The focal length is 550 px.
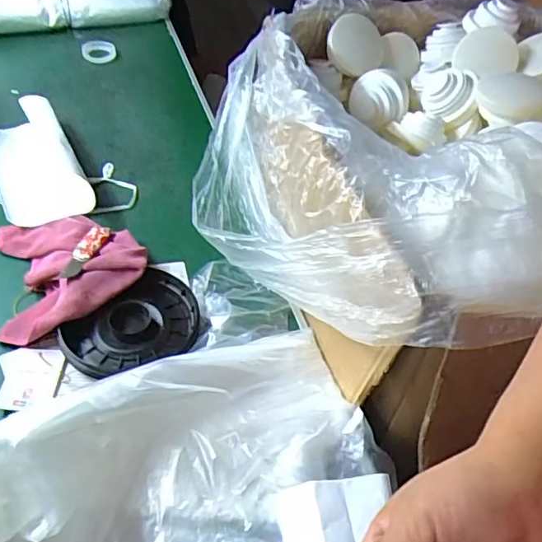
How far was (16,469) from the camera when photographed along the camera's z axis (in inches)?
15.46

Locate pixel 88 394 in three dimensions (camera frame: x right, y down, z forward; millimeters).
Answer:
(-148, 100, 440)

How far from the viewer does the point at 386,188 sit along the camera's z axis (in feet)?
1.63

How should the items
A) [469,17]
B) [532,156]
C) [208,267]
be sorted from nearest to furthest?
1. [532,156]
2. [208,267]
3. [469,17]

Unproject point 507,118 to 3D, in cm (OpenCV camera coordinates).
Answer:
(30.6, -19.8, 71.4)

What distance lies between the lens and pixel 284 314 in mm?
613

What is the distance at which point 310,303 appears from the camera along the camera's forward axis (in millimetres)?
517

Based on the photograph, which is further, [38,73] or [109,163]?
[38,73]

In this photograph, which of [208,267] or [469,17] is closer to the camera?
[208,267]

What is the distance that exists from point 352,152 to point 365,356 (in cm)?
20.0

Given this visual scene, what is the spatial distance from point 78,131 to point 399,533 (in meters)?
0.74

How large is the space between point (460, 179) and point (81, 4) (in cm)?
91.0

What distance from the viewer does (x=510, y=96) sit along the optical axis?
790 mm

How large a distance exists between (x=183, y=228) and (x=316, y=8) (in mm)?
396

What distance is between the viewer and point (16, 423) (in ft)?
1.39

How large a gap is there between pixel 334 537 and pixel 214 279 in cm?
31.6

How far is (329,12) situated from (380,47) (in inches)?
4.20

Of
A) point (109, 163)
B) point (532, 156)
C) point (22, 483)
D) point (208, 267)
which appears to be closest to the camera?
point (22, 483)

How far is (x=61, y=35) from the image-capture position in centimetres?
101.1

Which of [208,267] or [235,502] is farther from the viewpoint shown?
[208,267]

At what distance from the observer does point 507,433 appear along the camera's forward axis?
0.904 feet

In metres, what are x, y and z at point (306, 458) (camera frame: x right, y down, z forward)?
(0.031, 0.169, 0.489)

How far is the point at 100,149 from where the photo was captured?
792 millimetres
